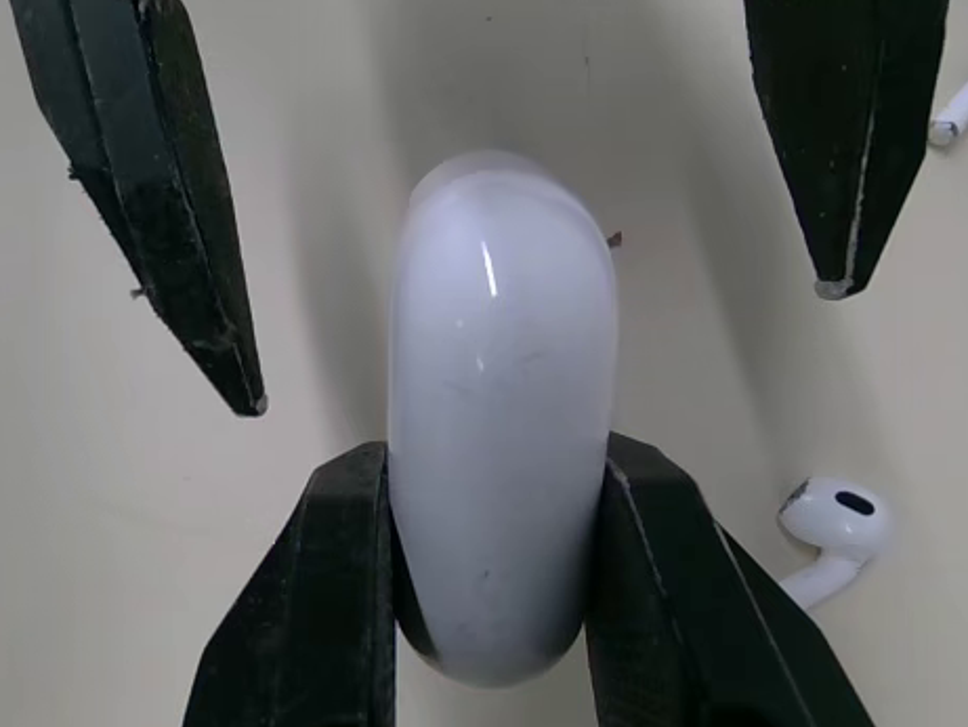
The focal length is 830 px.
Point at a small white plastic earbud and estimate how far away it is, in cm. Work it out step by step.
Location: (832, 513)
Opposite edges: (787, 498), (858, 573)
Apparent span = sqrt((858 - 787)**2 + (573 - 498)**2) = 103 px
Actual span ~ 1.9 cm
Distance = focal length * actual span / apparent span = 830 * 1.9 / 103 = 15.3 cm
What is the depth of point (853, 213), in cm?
9.5
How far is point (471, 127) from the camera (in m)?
0.193
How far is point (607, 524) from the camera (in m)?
0.077
